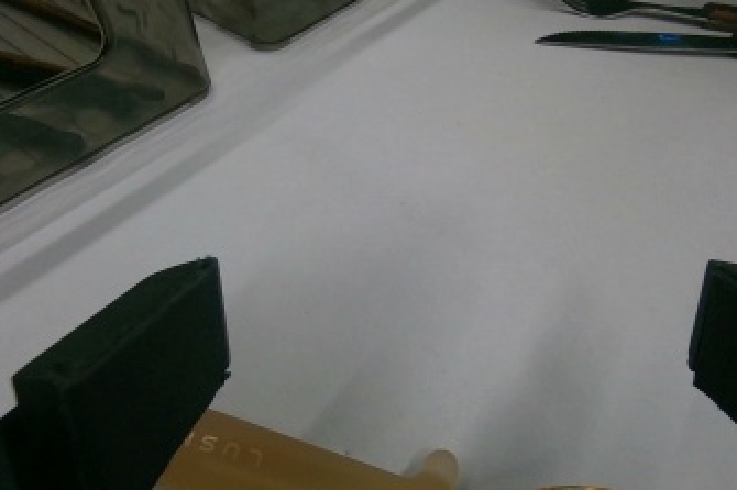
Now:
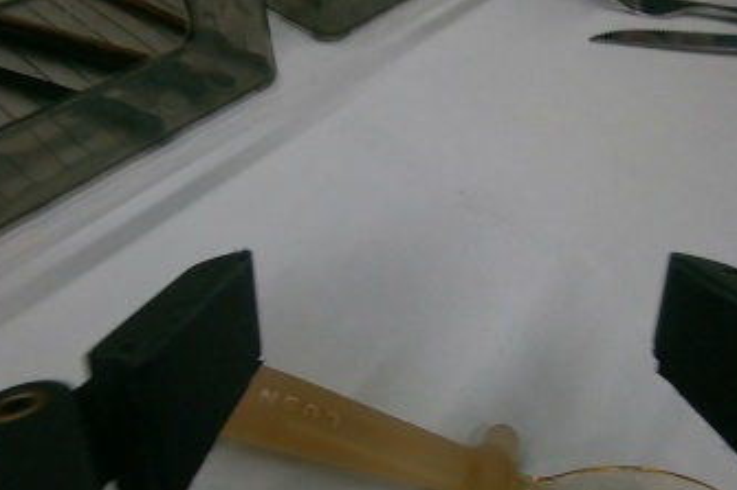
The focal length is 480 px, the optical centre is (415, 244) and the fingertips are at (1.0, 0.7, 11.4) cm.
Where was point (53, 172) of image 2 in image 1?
out of view
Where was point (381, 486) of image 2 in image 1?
out of view
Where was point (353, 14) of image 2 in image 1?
[293, 21]
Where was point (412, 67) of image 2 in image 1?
[355, 74]
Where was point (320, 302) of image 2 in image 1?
[252, 326]
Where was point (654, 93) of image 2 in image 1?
[601, 94]
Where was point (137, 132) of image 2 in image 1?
[55, 152]
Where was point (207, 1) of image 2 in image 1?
[126, 8]
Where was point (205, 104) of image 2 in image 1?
[132, 120]
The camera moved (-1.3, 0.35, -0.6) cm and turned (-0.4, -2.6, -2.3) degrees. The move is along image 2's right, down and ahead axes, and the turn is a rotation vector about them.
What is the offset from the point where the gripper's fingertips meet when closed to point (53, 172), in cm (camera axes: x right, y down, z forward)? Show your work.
Same point in image 1: out of view, so can't triangulate
Depth ≈ 15.4 cm
Right of the camera ≈ -11.8 cm
Down from the camera ≈ -2.3 cm
From the fingertips = (right, down, depth) - fingertips = (-11.8, -2.3, 15.4) - (1.0, 0.7, 11.4) = (-12.8, -3.0, 4.0) cm
Between the fingers? no
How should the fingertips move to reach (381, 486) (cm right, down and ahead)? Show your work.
Same point in image 1: out of view, so can't triangulate
Depth ≈ 11.9 cm
Right of the camera = (x - centre x) × depth / focal length = (381 - 415) × 11.9 / 480 = -0.8 cm
Down from the camera = (y - centre y) × depth / focal length = (486 - 244) × 11.9 / 480 = 6.0 cm
From the fingertips = (right, down, depth) - fingertips = (-0.8, 6.0, 11.9) - (1.0, 0.7, 11.4) = (-1.8, 5.3, 0.5) cm
Between the fingers? no
